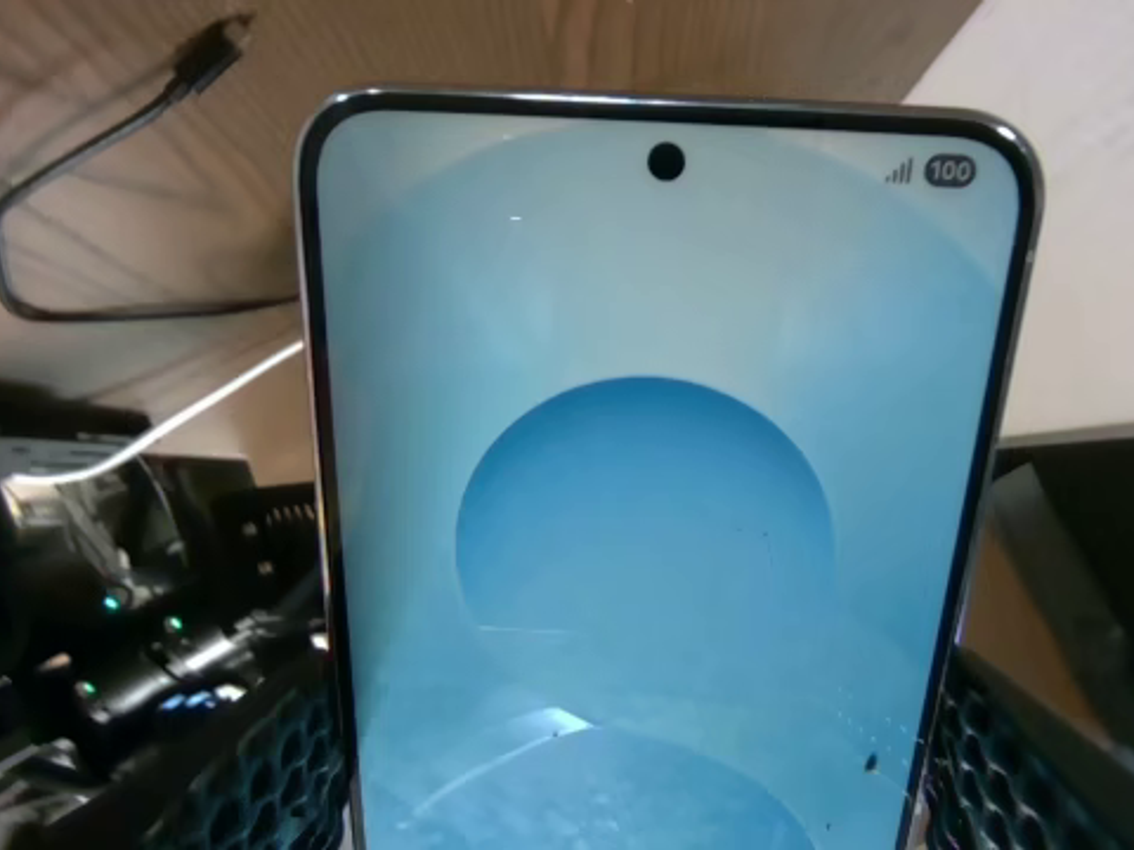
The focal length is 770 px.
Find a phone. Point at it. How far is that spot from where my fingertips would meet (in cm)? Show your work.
Where the fingertips would meet: pixel (614, 697), depth ≈ 9.5 cm
Phone: pixel (667, 298), depth ≈ 8.5 cm
Ahead = object depth - fingertip depth = 8.5 - 9.5 = -1.0 cm
Right of the fingertips ≈ 0.6 cm
Down from the fingertips ≈ -4.8 cm
Distance = √(ahead² + right² + down²) = √((-1.0)² + 0.6² + (-4.8)²) = 4.9 cm
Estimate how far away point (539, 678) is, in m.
0.097
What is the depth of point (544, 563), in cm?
9.3
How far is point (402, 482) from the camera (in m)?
0.090
